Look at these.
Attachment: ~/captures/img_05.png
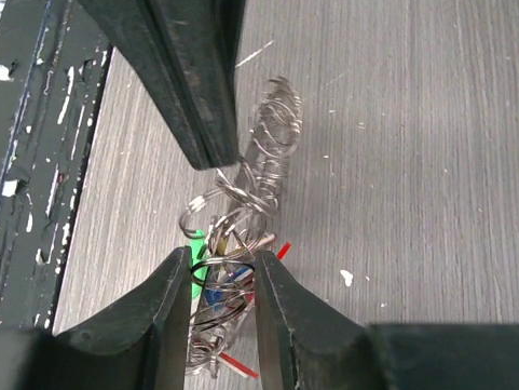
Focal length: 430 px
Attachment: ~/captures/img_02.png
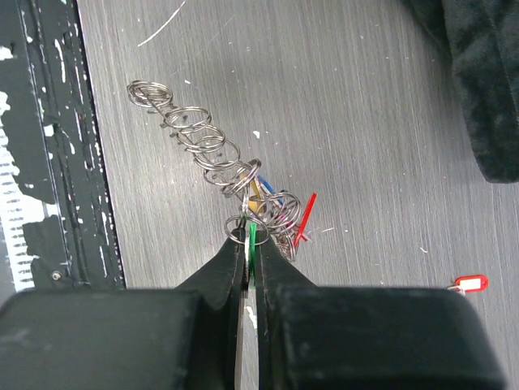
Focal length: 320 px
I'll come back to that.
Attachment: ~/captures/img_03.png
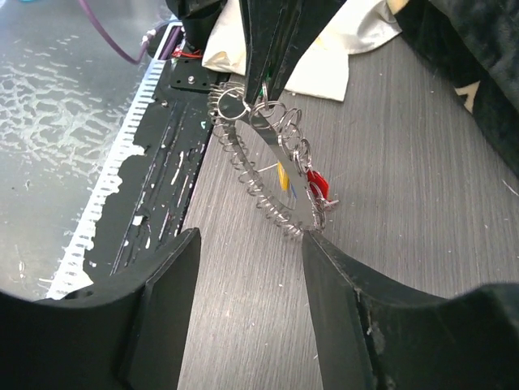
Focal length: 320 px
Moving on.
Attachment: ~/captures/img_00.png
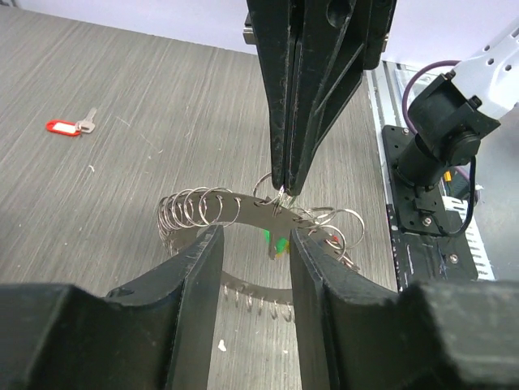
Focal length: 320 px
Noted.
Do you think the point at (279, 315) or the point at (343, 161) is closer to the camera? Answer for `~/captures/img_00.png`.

the point at (279, 315)

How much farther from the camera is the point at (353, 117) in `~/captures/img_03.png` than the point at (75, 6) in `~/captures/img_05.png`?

8.1 cm

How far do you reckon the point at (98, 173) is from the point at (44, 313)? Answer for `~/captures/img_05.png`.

10.5 cm

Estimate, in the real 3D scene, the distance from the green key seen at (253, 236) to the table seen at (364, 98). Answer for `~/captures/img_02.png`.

35.2 cm

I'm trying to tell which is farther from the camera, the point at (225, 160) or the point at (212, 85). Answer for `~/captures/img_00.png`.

the point at (212, 85)

